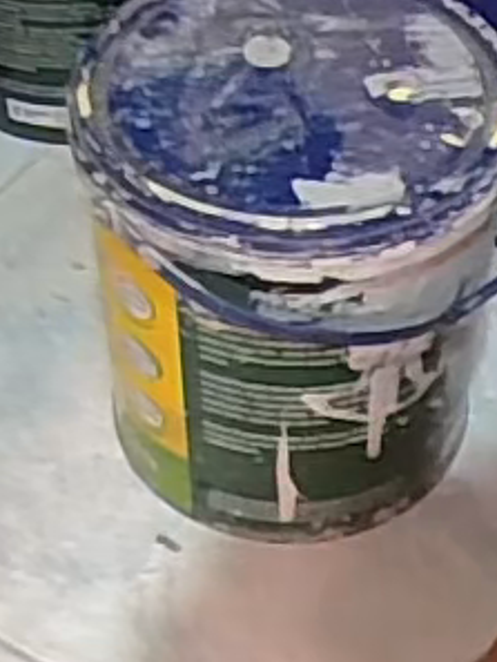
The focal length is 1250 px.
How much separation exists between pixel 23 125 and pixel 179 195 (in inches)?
14.01

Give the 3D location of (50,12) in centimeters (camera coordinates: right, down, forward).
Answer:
(-11.4, -18.3, 71.0)

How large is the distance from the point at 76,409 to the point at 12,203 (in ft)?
0.54

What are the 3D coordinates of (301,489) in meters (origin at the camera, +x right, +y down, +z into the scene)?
(0.024, 0.069, 0.554)

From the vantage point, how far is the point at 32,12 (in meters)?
0.71

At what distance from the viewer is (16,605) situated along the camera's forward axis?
1.850ft

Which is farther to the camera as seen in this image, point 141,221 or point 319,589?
point 319,589

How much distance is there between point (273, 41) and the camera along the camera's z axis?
1.683 ft

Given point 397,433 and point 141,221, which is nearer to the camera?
point 141,221

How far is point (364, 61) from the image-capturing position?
50.2 centimetres

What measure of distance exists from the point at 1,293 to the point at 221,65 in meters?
0.24

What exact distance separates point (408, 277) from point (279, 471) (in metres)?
0.12

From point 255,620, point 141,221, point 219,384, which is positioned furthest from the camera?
point 255,620

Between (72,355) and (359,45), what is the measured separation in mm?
243

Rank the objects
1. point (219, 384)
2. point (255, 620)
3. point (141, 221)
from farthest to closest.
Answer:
point (255, 620) > point (219, 384) > point (141, 221)

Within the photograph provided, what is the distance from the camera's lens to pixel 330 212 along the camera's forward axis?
1.450 ft

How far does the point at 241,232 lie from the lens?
1.442ft

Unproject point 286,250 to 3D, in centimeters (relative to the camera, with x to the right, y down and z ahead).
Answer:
(1.3, -2.9, 44.0)

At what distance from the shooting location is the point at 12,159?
770 mm

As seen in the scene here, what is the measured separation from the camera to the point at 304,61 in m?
0.51

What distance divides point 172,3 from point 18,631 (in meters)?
0.28

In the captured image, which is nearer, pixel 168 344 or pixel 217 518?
pixel 168 344

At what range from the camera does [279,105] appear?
19.14 inches
